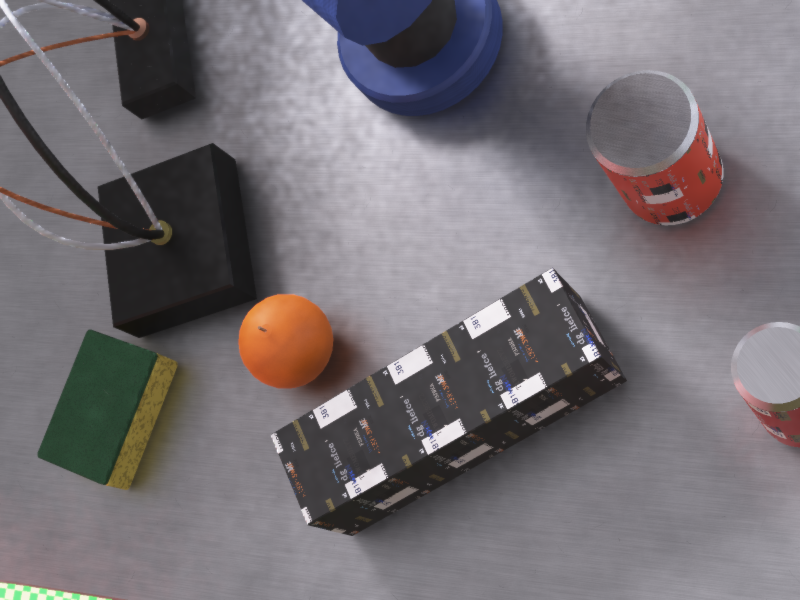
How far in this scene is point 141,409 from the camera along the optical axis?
40.51 inches

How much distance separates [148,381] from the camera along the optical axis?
1.029 metres

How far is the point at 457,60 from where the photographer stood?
993 mm

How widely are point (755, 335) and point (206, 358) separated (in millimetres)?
470

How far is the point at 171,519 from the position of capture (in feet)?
3.356

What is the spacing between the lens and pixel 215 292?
101.6 cm

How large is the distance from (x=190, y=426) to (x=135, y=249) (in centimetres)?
15.1

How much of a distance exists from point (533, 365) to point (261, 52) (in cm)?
41.2

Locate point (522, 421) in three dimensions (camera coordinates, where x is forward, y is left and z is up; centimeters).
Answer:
(89.3, -8.4, -8.4)

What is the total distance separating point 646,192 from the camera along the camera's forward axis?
2.836 ft

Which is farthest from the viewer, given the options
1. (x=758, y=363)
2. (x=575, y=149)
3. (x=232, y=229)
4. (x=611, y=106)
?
(x=232, y=229)

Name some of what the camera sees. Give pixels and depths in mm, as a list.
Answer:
- can (655, 147): 833 mm
- box (447, 406): 876 mm

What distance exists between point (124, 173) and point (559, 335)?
14.13 inches

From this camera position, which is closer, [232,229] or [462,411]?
[462,411]

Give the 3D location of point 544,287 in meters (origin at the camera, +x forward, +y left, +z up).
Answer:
(0.872, -0.097, 0.008)

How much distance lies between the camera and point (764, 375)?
29.32 inches

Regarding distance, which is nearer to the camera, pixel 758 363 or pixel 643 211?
pixel 758 363

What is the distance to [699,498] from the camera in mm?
872
